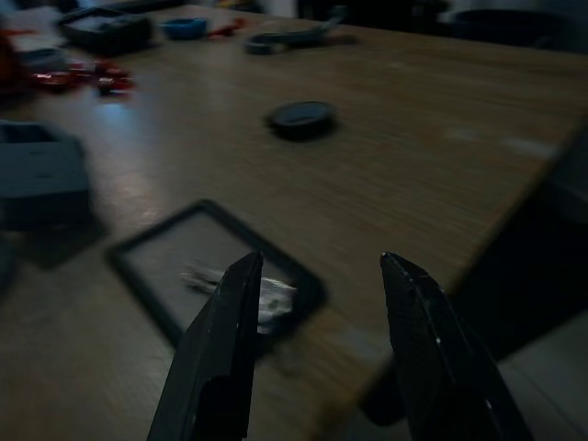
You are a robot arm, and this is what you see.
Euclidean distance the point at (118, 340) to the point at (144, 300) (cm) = 2
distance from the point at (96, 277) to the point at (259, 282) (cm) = 13
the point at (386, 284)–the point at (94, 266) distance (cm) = 16
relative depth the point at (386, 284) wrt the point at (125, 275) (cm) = -8
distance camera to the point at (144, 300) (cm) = 17
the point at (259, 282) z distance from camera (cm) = 10
